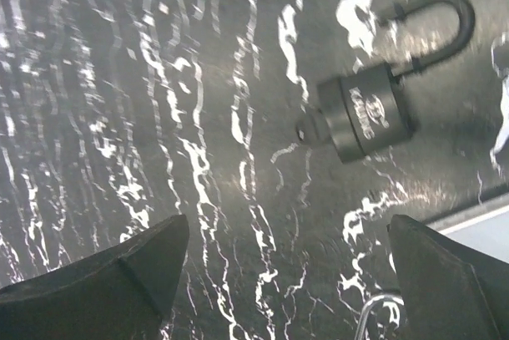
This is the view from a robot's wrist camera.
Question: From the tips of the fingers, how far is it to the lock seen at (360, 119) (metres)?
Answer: around 0.106 metres

